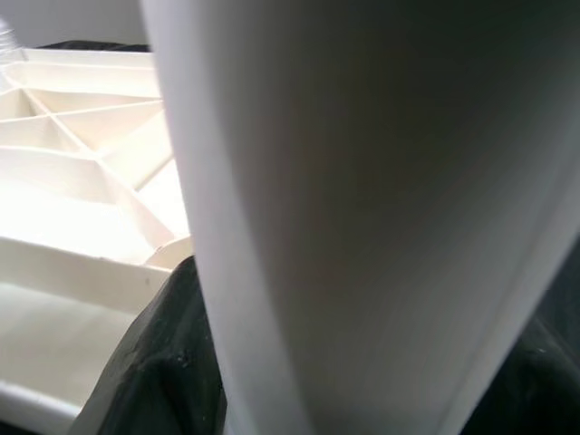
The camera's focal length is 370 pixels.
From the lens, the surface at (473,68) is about 43mm away.
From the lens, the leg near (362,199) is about 49mm away.
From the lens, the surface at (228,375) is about 66mm away.
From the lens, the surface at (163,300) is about 67mm away.
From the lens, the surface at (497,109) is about 45mm away.
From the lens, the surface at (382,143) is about 46mm away.
